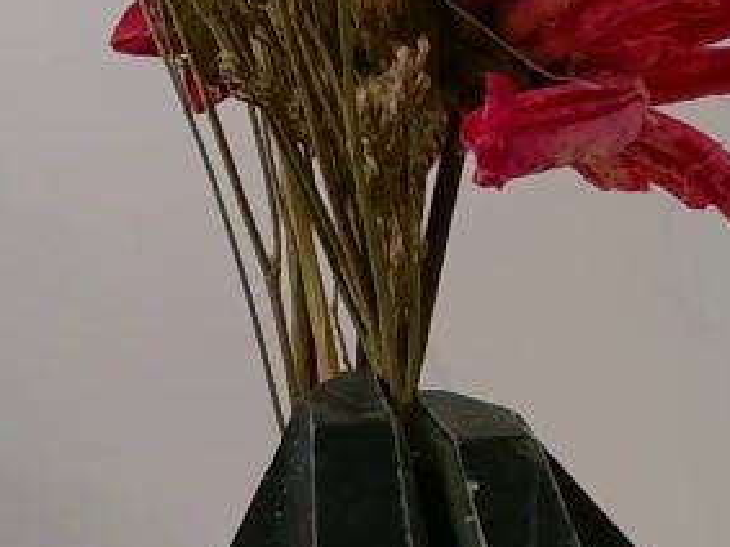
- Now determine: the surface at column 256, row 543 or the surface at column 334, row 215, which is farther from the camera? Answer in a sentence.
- It would be the surface at column 334, row 215.
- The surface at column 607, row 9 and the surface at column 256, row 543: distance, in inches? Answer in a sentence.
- It's about 2.7 inches.
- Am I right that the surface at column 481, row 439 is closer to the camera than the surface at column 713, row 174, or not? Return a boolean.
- true
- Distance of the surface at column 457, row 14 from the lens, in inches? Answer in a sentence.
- It's roughly 4.5 inches from the lens.
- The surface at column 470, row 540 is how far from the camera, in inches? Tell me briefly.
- About 2.7 inches from the camera.
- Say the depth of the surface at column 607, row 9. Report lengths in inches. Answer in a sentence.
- It's 4.3 inches away.
